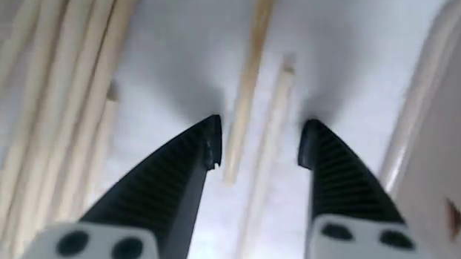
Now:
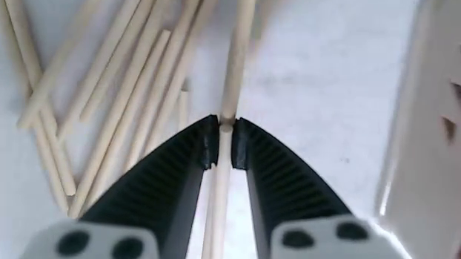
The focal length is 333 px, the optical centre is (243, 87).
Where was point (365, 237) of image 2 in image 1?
on the gripper
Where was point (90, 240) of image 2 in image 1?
on the gripper
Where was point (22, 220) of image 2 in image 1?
out of view
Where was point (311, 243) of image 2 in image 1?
on the gripper
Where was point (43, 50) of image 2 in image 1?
out of view
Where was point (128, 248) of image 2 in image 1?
on the gripper
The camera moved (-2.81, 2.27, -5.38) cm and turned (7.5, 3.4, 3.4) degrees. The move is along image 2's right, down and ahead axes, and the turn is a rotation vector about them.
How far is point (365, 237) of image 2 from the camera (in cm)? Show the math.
Same point in image 1: it moves with the camera, so can't triangulate
Depth ≈ 7.7 cm
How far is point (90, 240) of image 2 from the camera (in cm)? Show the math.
Same point in image 1: it moves with the camera, so can't triangulate
Depth ≈ 7.4 cm
